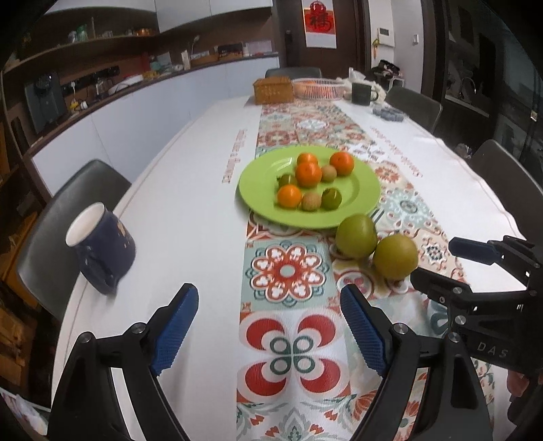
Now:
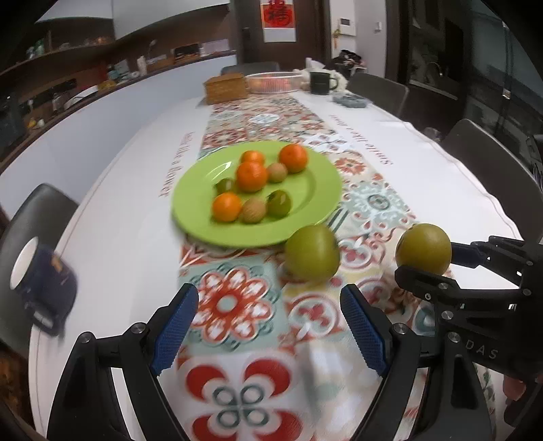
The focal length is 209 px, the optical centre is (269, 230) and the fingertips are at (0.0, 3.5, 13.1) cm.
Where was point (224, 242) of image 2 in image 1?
[288, 222]
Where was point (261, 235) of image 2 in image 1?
[317, 221]
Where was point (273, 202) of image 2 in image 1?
[327, 197]
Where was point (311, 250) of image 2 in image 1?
[358, 233]
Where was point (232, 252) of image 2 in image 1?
[292, 232]
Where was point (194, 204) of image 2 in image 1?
[259, 191]
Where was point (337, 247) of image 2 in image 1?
[376, 236]
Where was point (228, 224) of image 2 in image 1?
[290, 210]
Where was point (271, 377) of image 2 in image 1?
[319, 330]
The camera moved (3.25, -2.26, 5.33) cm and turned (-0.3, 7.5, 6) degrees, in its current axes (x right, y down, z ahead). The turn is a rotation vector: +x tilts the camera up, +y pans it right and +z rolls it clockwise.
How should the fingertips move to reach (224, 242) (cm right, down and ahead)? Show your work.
Match in image 1: (288, 222)
Lens distortion: small
Without the rotation = (288, 222) rotated by (0.3, -7.5, -6) degrees = (260, 220)
Disparity in x = 260 - 224 = 36 px
Pixels from centre = 260 - 269 = -9 px
Depth = (focal length * move right - pixels from centre * move ahead) / disparity = (209 * 3.25 - (-9) * 5.33) / 36 = (679.25 - (-47.97)) / 36 = 727.22 / 36 = 20.2 cm
Right of the camera = (x - centre x) * depth / focal length = (224 - 269) * 20.2 / 209 = -4.3 cm
Down from the camera = (y - centre y) * depth / focal length = (242 - 230) * 20.2 / 209 = 1.2 cm
Offset = (right, down, depth) - fingertips = (-4.3, 1.2, 20.2) - (0.0, 3.5, 13.1) = (-4.3, -2.3, 7.1) cm
If I closed now, would that point be between the fingertips? no
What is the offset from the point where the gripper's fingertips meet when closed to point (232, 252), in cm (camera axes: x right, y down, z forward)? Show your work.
Match in image 1: (292, 232)
Lens distortion: small
Without the rotation = (292, 232) rotated by (0.3, -7.5, -6) degrees = (265, 230)
Disparity in x = 265 - 232 = 33 px
Pixels from centre = 265 - 269 = -4 px
Depth = (focal length * move right - pixels from centre * move ahead) / disparity = (209 * 3.25 - (-4) * 5.33) / 33 = (679.25 - (-21.32)) / 33 = 700.57 / 33 = 21.2 cm
Right of the camera = (x - centre x) * depth / focal length = (232 - 269) * 21.2 / 209 = -3.8 cm
Down from the camera = (y - centre y) * depth / focal length = (252 - 230) * 21.2 / 209 = 2.2 cm
Offset = (right, down, depth) - fingertips = (-3.8, 2.2, 21.2) - (0.0, 3.5, 13.1) = (-3.8, -1.3, 8.1) cm
If I closed now, would that point be between the fingertips? no
